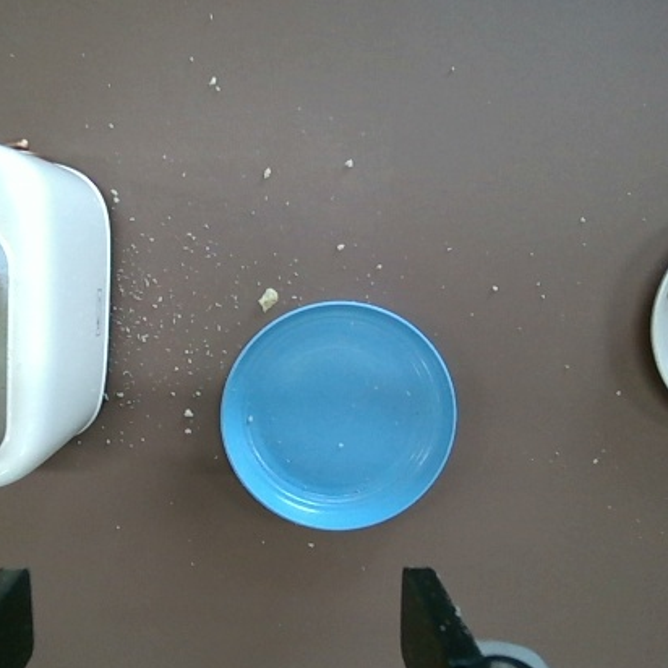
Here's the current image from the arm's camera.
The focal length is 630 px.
Prompt: To center the gripper on the blue plate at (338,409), go left or right?
A. left
B. right
Response: B

Prompt: what is distance of the blue plate to the camera
A. 268 millimeters
B. 1101 millimeters
C. 543 millimeters
Response: C

